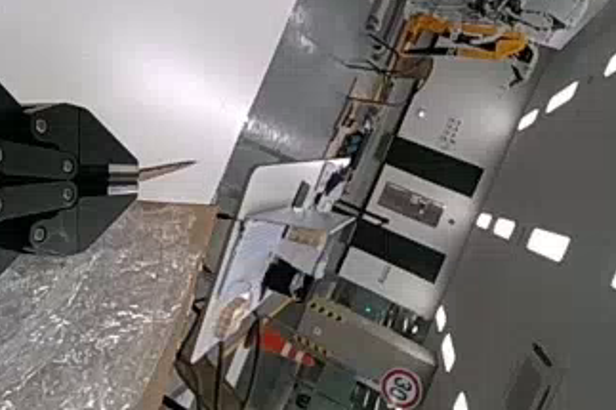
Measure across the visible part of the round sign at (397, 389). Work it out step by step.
True size ≈ 42.0 cm
Edge pixels: (382, 389), (420, 389)
Size in pixels = 420 - 382 = 38 px
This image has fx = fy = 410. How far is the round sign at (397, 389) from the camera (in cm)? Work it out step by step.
Depth = focal length · true size / size in pixels = 410 · 42.0 / 38 = 453.2 cm
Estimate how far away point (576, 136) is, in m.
5.530
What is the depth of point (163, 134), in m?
0.472
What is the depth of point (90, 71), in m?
0.355
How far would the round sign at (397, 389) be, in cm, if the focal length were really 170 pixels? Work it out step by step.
Depth = focal length · true size / size in pixels = 170 · 42.0 / 38 = 187.9 cm
